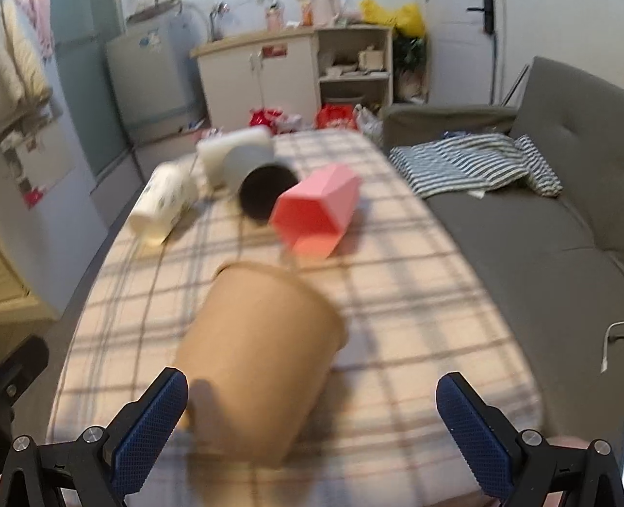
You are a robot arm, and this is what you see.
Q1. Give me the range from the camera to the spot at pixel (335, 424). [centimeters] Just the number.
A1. 16.1

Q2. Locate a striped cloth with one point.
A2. (474, 164)

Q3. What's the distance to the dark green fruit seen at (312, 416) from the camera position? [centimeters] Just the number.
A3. not in the image

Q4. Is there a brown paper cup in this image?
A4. yes

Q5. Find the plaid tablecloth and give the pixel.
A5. (411, 300)

